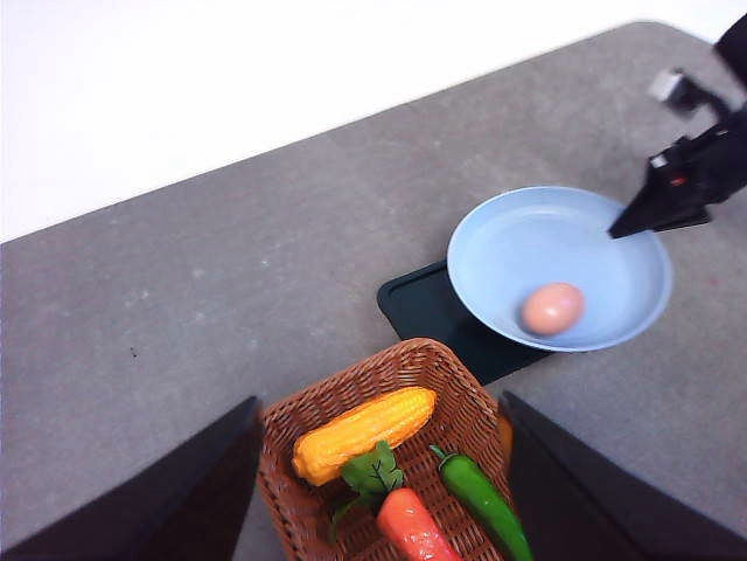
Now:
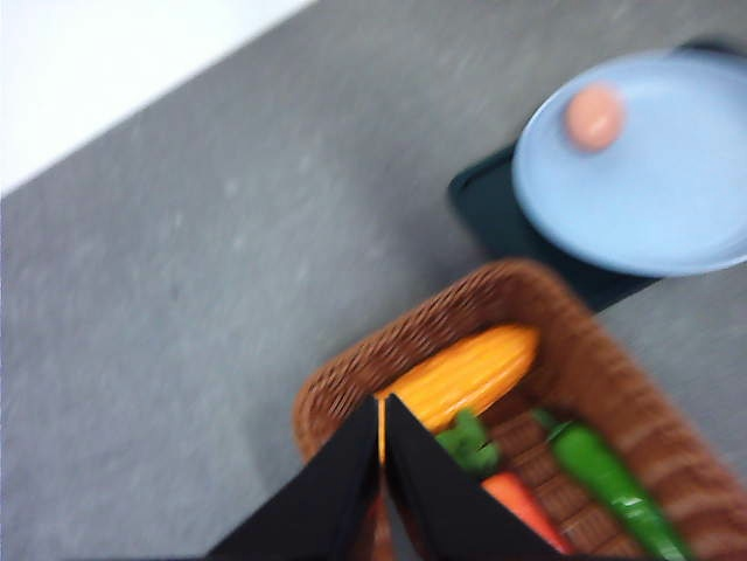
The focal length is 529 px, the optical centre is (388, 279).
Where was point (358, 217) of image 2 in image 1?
[305, 306]
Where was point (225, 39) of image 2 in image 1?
[208, 163]
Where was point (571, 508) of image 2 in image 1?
[455, 522]
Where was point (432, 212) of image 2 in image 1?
[364, 307]
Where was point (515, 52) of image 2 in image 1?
[433, 206]
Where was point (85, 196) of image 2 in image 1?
[56, 267]
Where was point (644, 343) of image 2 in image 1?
hidden
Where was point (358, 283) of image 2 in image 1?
[301, 355]
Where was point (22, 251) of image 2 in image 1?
out of view
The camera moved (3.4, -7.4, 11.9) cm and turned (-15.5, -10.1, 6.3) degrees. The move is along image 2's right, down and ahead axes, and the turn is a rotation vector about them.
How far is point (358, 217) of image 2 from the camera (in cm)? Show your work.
Same point in image 1: (305, 306)
Lens distortion: small
Corrected for the turn = (305, 306) rotated by (15.5, 10.1, -6.3) degrees = (394, 165)
Shift in y = 165 - 217 = -52 px
Pixels from centre = 165 - 279 = -114 px
Depth = (focal length × move down - pixels from centre × move ahead) / shift = (529 × (-7.4) - (-114) × 11.9) / (-52) = (-3914.6 - (-1356.6)) / (-52) = -2558 / (-52) = 49.2 cm
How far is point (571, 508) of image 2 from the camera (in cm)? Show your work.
Same point in image 1: (455, 522)
Lens distortion: small
Corrected for the turn = (455, 522) rotated by (15.5, 10.1, -6.3) degrees = (562, 357)
Shift in y = 357 - 508 = -151 px
Pixels from centre = 357 - 279 = 78 px
Depth = (focal length × move down - pixels from centre × move ahead) / shift = (529 × (-7.4) - 78 × 11.9) / (-151) = (-3914.6 - 928.2) / (-151) = -4842.8 / (-151) = 32.1 cm
